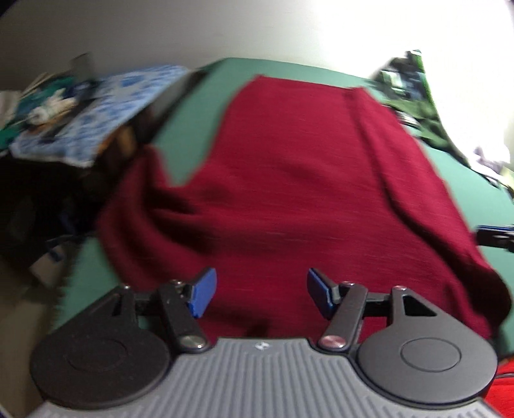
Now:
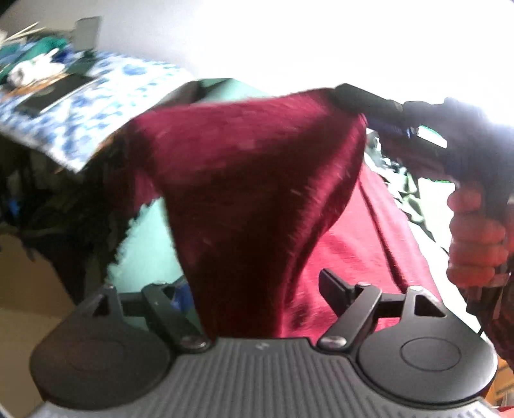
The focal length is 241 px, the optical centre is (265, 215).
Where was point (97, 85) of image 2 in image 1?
[99, 102]
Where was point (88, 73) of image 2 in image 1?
[92, 96]
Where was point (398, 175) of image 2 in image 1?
[412, 103]
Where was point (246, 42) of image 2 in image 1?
[223, 23]
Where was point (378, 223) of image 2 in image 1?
[373, 147]
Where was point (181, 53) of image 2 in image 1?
[173, 53]
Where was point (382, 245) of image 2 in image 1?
[376, 168]
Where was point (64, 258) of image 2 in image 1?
hidden
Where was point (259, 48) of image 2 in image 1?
[237, 24]
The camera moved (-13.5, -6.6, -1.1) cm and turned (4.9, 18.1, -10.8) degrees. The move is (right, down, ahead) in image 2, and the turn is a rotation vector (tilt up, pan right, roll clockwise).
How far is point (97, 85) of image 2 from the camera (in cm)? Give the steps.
Match in image 1: (99, 102)
Lens distortion: too large to triangulate
Depth ≈ 32.6 cm
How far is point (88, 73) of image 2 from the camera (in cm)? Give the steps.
Match in image 1: (92, 96)
Lens distortion: too large to triangulate
Depth ≈ 34.6 cm
